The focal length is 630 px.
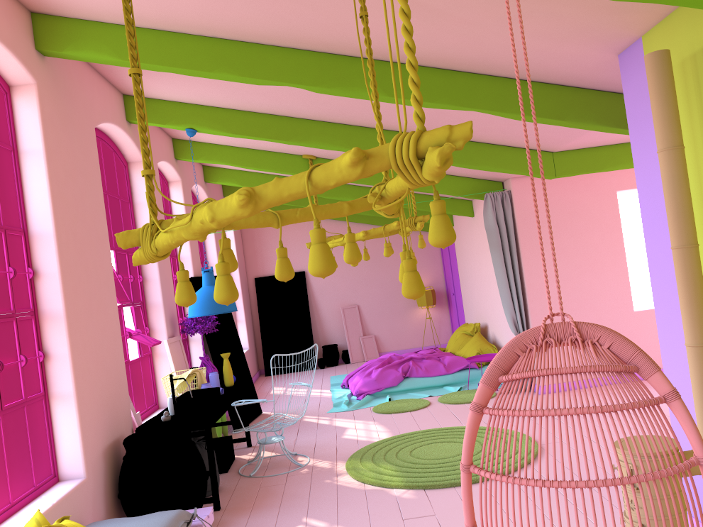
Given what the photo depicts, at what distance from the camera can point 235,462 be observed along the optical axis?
23.2ft

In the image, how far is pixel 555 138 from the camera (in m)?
6.25

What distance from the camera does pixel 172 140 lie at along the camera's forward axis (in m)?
8.68

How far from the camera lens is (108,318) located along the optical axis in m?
5.36

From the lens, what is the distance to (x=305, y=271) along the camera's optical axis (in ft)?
47.2

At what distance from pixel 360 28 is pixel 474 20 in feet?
2.51

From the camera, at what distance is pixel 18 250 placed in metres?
4.41

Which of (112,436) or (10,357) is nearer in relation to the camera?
(10,357)

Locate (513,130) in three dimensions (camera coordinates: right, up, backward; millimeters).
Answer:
(1583, 1298, -6161)

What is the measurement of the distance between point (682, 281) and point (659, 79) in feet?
3.42

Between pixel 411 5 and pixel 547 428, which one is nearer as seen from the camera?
pixel 547 428

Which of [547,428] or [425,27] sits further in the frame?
[425,27]

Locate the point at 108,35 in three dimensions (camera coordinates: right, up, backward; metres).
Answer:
(-1.79, 1.68, -4.66)

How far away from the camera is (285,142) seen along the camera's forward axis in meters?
6.74

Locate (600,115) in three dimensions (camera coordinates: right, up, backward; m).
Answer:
(1.88, 1.12, -4.74)

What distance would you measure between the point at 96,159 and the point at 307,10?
265 cm

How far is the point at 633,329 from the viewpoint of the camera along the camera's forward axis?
846cm

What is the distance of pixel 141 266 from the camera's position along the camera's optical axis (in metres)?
7.14

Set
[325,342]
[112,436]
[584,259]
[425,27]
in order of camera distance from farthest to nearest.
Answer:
[325,342] > [584,259] > [112,436] > [425,27]

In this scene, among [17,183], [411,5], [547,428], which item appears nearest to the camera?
[547,428]

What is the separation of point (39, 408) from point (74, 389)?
0.25m

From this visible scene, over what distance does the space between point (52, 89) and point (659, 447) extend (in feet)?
15.6

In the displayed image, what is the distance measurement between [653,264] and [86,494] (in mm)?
4162
